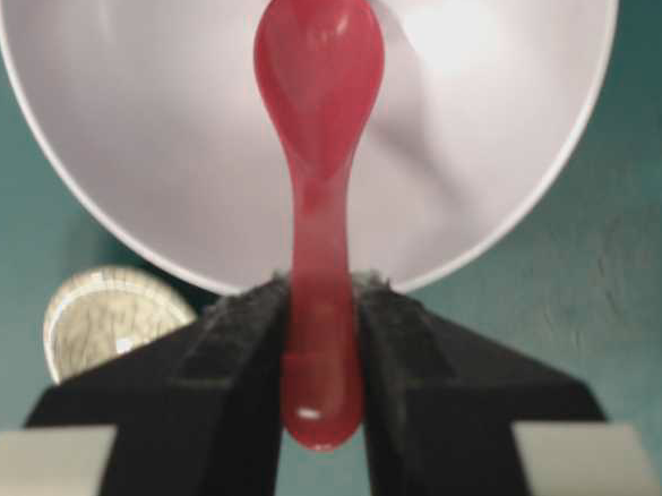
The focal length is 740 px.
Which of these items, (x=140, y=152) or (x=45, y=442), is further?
(x=140, y=152)

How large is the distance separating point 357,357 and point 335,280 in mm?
20

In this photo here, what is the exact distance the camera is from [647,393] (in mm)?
279

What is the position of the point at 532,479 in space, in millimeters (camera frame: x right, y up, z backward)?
(20, -23, -72)

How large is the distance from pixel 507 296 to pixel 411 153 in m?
0.076

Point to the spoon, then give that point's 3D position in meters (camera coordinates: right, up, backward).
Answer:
[317,182], at (-0.003, 0.015, -0.172)

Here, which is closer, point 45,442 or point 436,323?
point 45,442

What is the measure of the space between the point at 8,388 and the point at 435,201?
0.688 ft

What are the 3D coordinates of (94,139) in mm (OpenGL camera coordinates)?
(-68, 31, -211)

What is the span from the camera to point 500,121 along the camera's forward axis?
21.1 cm

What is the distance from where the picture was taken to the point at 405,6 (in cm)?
23.4

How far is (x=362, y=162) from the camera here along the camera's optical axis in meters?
0.234

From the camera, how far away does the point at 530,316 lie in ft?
0.900

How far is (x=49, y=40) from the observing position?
0.659ft

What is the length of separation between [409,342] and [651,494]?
0.135 feet

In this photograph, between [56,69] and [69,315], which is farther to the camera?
[69,315]

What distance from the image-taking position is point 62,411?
81 millimetres

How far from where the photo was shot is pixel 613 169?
0.828ft

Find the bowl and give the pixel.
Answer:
(143, 148)
